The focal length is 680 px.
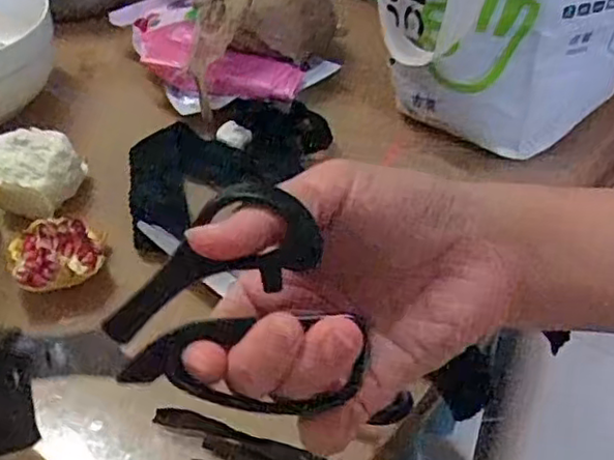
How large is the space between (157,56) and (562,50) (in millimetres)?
315

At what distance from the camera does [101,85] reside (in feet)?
2.203

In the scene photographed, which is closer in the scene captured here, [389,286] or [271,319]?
[271,319]

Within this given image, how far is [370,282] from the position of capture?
25.5cm

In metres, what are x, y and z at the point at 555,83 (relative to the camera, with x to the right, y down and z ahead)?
(0.168, -0.102, 0.500)

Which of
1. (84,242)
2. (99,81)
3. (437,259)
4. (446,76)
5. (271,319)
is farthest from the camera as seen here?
(99,81)

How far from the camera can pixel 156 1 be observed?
64.7 centimetres

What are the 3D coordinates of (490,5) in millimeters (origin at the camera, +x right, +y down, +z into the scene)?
(116, -145, 460)

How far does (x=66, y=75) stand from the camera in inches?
25.73

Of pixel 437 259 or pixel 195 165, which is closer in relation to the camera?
pixel 437 259

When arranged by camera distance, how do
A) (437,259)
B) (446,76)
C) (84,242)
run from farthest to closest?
(446,76), (84,242), (437,259)

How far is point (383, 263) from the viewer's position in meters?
0.253

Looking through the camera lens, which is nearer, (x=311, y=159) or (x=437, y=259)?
(x=437, y=259)

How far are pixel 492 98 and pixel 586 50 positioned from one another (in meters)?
0.065

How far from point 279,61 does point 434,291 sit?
0.380m

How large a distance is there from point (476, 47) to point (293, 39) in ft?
0.532

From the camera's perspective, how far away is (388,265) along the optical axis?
0.254m

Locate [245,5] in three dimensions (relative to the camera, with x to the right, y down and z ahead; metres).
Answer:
(-0.049, -0.179, 0.537)

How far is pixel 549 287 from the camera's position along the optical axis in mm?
270

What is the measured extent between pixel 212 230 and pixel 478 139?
1.121ft

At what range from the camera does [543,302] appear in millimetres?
271

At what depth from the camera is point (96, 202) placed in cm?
51.0
